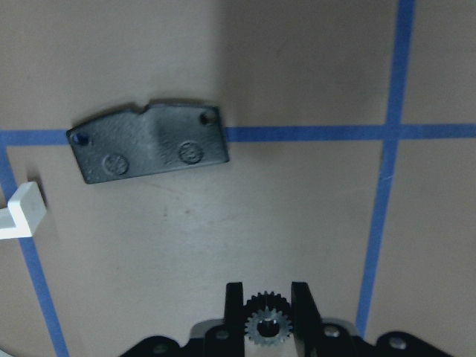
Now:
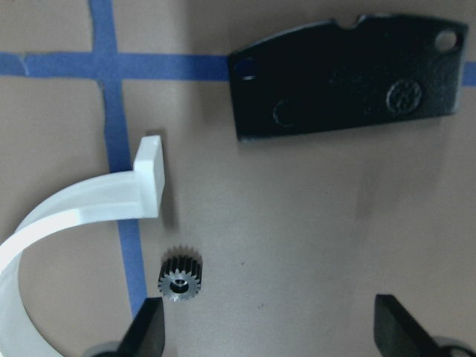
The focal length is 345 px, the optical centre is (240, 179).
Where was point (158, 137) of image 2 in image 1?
[32, 183]
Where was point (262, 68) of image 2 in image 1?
[89, 139]
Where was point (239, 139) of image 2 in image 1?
[87, 183]
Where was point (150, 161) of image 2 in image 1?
[18, 200]
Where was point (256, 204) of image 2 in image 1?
[115, 223]
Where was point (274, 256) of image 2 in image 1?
[137, 260]
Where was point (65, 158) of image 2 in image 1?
out of view
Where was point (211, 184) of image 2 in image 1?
[79, 211]
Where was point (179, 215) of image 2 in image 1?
[61, 233]
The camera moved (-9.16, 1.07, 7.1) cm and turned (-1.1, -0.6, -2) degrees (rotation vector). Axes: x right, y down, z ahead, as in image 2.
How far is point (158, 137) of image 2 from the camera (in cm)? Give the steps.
Match in image 1: (32, 183)
Lens distortion: small
Without the rotation = (32, 183) rotated by (1.1, 0.6, 2) degrees = (37, 169)
Parallax in x = 37 − 158 = -121 px
Pixels from centre = 37 − 240 = -203 px
Depth = (focal length × move right − pixels from centre × move ahead) / parallax = (345 × (-9.16) − (-203) × 7.1) / (-121) = (-3160.2 − (-1441.3)) / (-121) = -1718.9 / (-121) = 14.2 cm
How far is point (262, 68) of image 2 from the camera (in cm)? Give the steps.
Match in image 1: (89, 139)
Lens distortion: small
Without the rotation = (89, 139) rotated by (1.1, 0.6, 2) degrees = (95, 127)
Parallax in x = 95 − 262 = -167 px
Pixels from centre = 95 − 240 = -145 px
Depth = (focal length × move right − pixels from centre × move ahead) / parallax = (345 × (-9.16) − (-145) × 7.1) / (-167) = (-3160.2 − (-1029.5)) / (-167) = -2130.7 / (-167) = 12.8 cm
